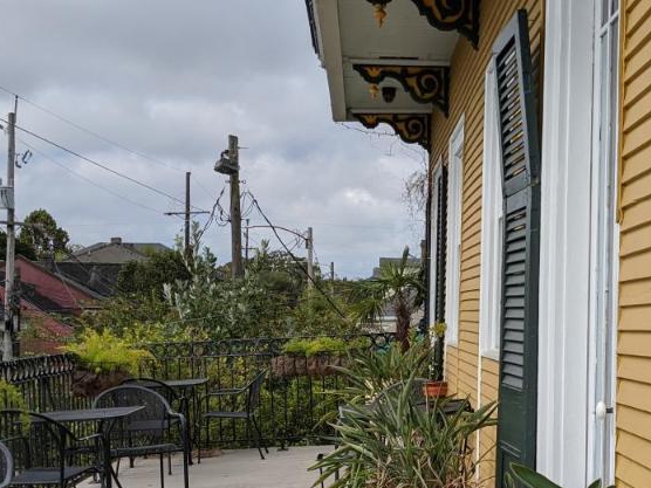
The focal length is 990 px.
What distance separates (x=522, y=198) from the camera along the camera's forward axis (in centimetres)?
374

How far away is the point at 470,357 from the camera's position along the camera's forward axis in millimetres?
5936

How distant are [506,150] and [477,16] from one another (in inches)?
76.1

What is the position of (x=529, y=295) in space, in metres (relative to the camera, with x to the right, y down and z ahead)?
(0.74, 0.19, 3.55)

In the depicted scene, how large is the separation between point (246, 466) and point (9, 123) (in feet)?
65.3

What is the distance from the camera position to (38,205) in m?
70.2

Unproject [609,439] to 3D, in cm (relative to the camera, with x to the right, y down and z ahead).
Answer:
(93, 64, 319)

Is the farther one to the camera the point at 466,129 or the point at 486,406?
the point at 466,129

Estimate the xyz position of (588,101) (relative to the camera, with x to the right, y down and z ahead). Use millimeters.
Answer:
(931, -504, 3504)

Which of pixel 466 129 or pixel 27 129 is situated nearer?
pixel 466 129

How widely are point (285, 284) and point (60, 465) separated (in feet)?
62.6

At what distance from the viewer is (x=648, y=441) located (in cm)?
238

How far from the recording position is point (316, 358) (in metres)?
10.4

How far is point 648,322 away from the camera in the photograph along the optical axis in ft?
7.80

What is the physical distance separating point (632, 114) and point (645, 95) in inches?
4.8

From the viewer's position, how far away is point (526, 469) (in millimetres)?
1751

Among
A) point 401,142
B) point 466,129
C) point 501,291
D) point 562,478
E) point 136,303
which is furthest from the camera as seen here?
point 136,303

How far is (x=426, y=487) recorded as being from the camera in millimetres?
4176

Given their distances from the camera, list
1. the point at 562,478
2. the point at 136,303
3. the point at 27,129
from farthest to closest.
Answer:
the point at 27,129 > the point at 136,303 > the point at 562,478

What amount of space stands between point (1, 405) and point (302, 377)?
4509 millimetres

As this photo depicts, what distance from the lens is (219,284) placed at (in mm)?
15873

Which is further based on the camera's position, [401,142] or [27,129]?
[27,129]

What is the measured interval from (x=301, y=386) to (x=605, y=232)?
7187 mm
